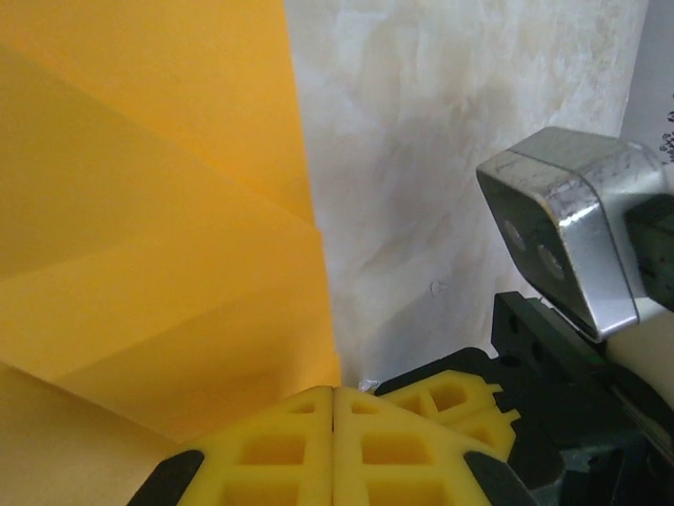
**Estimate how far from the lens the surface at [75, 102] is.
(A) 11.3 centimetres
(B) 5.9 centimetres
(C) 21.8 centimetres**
B

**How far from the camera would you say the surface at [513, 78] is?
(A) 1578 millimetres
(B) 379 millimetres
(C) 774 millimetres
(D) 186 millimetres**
D

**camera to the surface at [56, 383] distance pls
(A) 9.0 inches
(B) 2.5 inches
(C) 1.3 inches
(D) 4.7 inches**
B

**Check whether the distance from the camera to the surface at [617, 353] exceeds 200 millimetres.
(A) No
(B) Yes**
A

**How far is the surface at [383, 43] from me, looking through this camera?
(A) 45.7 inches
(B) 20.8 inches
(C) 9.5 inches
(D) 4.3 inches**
D

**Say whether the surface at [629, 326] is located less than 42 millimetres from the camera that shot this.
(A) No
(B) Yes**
A

